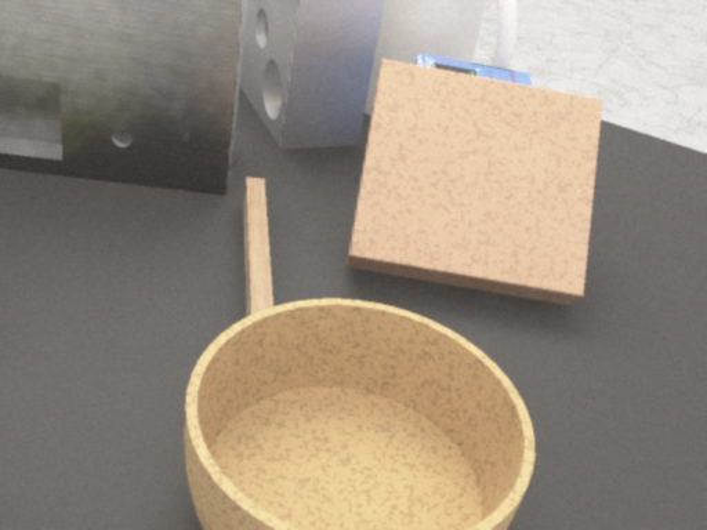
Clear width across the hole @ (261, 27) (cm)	2.1 cm
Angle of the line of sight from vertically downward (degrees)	55°
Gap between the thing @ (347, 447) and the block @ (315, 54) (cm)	18.4 cm
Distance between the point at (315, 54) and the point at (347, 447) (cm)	22.7 cm
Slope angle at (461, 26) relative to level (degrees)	90°
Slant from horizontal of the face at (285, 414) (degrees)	0°
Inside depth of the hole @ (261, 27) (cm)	0.6 cm
